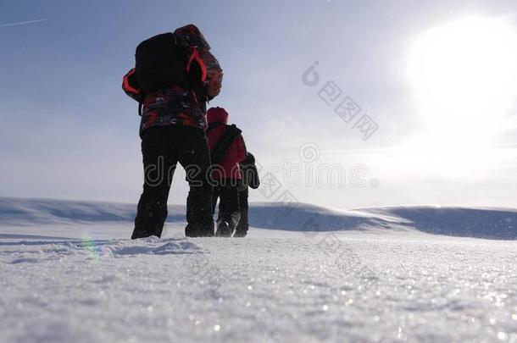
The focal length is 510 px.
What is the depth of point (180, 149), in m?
3.82
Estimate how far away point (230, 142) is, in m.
5.17
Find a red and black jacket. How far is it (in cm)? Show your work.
Pixel: (178, 96)
Opposite edges: (140, 134), (211, 53)
Span in the image = √((211 - 140)² + (134 - 53)²) = 108 px
True span ≈ 80.6 cm
Distance from the camera = focal length · true span / span in the image = 510 · 80.6 / 108 = 380.6 cm
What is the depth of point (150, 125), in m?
3.80
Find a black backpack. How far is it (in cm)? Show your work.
Pixel: (166, 64)
Opposite edges: (136, 49), (202, 87)
Span in the image = √((202 - 136)² + (87 - 49)²) = 76 px
True span ≈ 55.8 cm
Distance from the camera = focal length · true span / span in the image = 510 · 55.8 / 76 = 374.4 cm
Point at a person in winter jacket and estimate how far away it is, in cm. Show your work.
Pixel: (176, 141)
Opposite edges: (159, 235), (188, 24)
Span in the image = √((188 - 159)² + (235 - 24)²) = 213 px
True span ≈ 157.9 cm
Distance from the camera = focal length · true span / span in the image = 510 · 157.9 / 213 = 378.1 cm
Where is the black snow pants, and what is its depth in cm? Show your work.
Pixel: (163, 174)
Opposite edges: (159, 236), (176, 125)
Span in the image = √((176 - 159)² + (236 - 125)²) = 112 px
True span ≈ 83.1 cm
Distance from the camera = focal length · true span / span in the image = 510 · 83.1 / 112 = 378.4 cm
